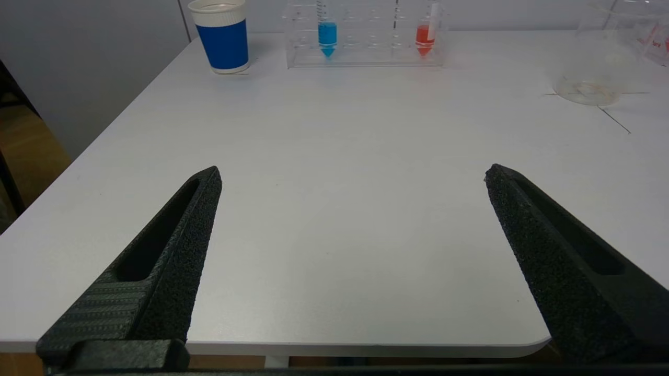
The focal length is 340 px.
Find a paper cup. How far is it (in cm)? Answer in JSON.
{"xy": [226, 48], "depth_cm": 47.9}
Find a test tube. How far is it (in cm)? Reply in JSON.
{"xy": [326, 20], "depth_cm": 49.9}
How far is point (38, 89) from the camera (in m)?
0.79
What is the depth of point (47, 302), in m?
0.23
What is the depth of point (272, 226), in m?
0.28
